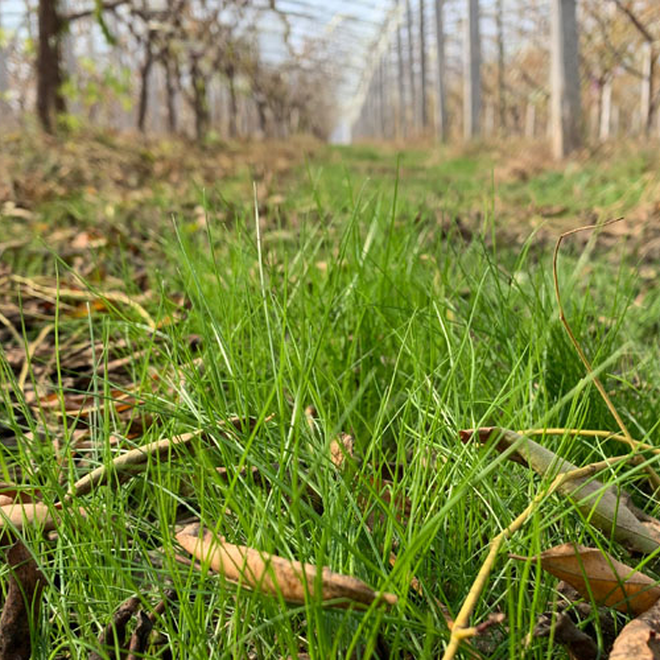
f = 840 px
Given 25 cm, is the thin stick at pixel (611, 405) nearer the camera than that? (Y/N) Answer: N
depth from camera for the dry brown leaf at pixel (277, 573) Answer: Around 32.8 cm
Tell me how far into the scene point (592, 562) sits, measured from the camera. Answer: Around 34.4 cm
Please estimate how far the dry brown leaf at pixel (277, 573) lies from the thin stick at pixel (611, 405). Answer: Around 15.5 cm
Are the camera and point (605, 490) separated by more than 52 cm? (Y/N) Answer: N
